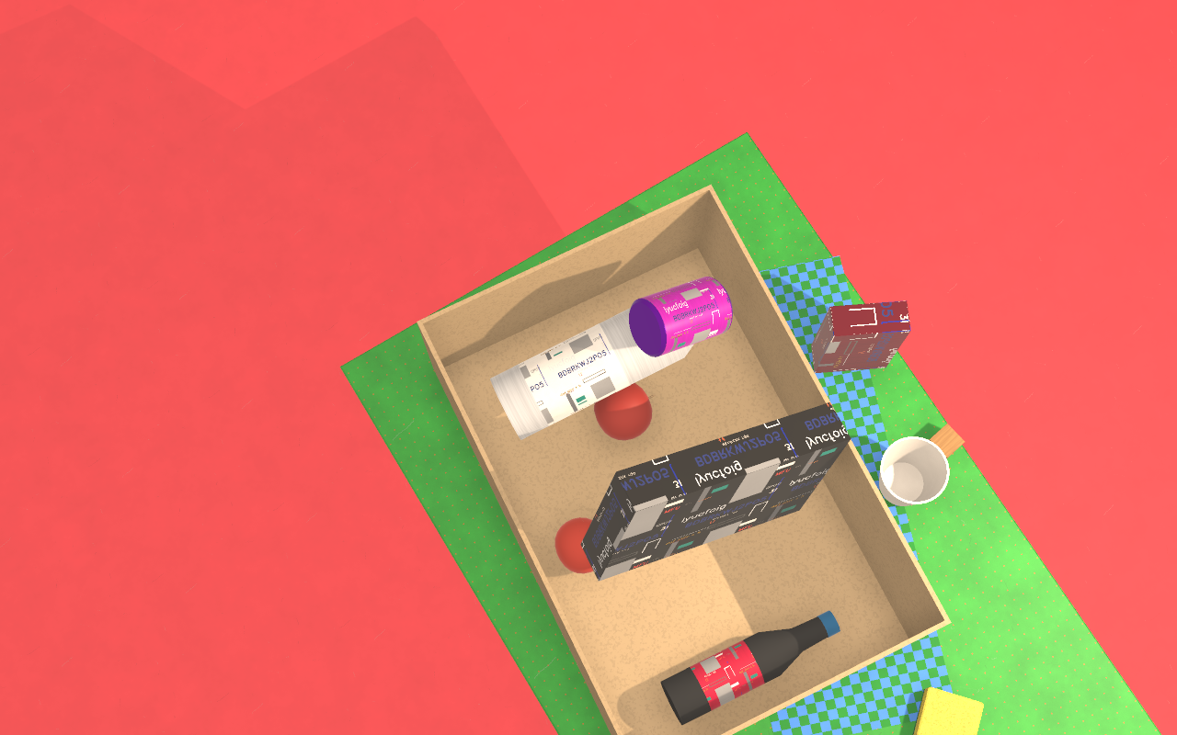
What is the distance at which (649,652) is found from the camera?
81.67 inches

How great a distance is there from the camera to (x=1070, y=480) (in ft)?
9.17

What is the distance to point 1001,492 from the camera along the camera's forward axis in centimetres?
278.9

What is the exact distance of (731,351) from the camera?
2178 mm

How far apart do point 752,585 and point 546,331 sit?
434 millimetres

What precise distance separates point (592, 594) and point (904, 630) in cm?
40.1

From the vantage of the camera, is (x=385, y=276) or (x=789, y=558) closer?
(x=789, y=558)

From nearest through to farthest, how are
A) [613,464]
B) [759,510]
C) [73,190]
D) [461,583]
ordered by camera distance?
[759,510] → [613,464] → [461,583] → [73,190]

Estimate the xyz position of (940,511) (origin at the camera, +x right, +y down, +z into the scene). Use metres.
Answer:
(0.459, 0.188, 2.125)

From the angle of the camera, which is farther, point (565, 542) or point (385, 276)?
point (385, 276)

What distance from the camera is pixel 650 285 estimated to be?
7.226 ft

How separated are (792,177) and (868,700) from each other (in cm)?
116.5

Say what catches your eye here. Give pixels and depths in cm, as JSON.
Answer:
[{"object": "box", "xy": [860, 336], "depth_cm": 201.2}]

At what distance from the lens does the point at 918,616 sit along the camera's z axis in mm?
1979

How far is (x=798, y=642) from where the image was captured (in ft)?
6.67

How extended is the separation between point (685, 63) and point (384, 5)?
570 mm

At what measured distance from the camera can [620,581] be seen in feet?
6.88

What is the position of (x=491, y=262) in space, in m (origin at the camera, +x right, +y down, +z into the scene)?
(-0.173, -0.188, 2.898)
